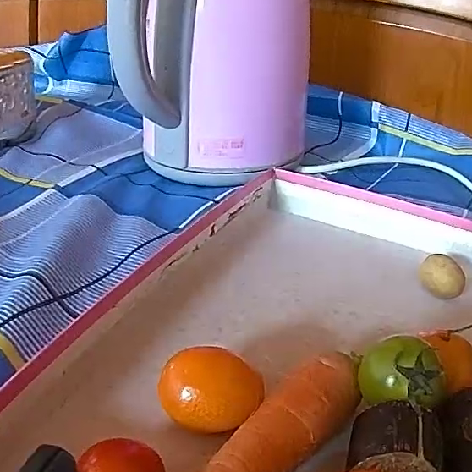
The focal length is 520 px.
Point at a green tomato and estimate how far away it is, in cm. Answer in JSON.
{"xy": [400, 371], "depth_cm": 17.9}
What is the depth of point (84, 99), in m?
0.576
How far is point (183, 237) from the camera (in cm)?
26.9
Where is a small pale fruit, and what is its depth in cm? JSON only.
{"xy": [441, 276], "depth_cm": 29.6}
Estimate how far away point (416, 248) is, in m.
0.349
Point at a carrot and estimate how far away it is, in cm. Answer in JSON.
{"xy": [277, 441], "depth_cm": 17.0}
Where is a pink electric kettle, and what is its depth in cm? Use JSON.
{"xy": [212, 32], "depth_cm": 34.0}
